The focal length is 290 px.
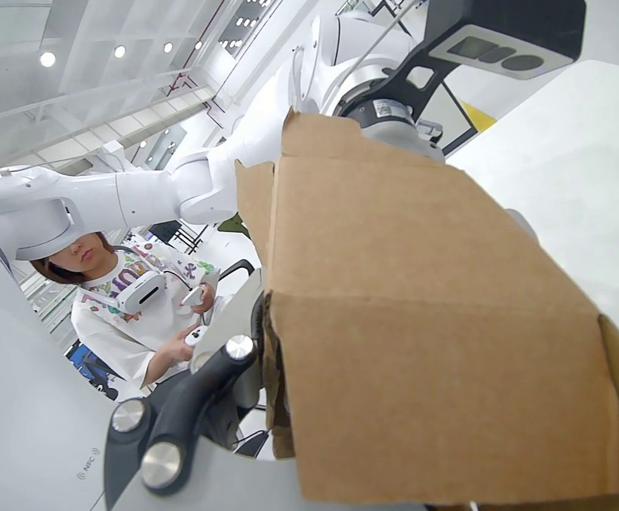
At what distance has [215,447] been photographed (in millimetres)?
58

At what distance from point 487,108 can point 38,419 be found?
1.98 metres

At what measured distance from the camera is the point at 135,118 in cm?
562.4

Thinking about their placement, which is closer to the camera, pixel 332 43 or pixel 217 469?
pixel 217 469

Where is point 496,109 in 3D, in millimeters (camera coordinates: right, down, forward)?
(917, -716, 1457)

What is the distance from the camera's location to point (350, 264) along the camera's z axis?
0.07m

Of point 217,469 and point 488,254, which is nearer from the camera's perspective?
point 217,469

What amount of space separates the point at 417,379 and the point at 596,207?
0.35 m

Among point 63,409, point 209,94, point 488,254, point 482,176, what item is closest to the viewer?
point 488,254

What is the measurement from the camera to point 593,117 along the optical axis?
34.3 centimetres

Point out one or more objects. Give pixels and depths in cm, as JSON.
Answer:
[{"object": "carton", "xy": [425, 333], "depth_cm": 6.3}]

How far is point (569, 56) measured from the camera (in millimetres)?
125

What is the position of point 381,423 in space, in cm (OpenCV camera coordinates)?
(1.4, 3.2, 5.5)

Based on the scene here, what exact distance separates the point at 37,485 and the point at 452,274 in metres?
0.48

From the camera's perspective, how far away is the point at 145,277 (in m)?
0.82

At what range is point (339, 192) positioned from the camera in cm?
10.3

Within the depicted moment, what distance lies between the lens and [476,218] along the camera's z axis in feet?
0.32

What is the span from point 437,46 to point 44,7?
559.4cm
